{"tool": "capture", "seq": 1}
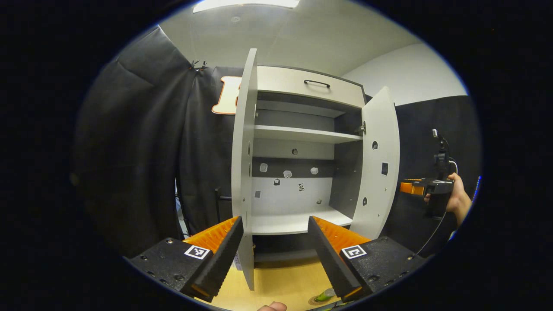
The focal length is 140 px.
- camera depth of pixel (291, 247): 57 cm
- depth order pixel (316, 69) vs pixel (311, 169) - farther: pixel (316, 69)
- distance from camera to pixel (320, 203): 77 cm
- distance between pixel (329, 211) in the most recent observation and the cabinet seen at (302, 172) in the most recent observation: 29 cm
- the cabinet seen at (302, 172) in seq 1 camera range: 74 cm
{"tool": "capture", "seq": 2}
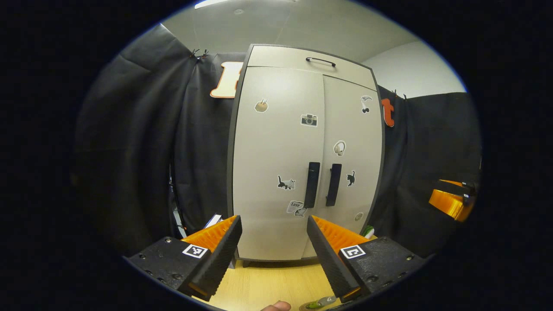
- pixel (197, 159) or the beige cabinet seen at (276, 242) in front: the beige cabinet seen at (276, 242)
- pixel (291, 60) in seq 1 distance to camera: 160 cm
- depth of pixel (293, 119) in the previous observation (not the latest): 72 cm
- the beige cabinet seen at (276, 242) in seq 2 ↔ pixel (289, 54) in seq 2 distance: 74 cm
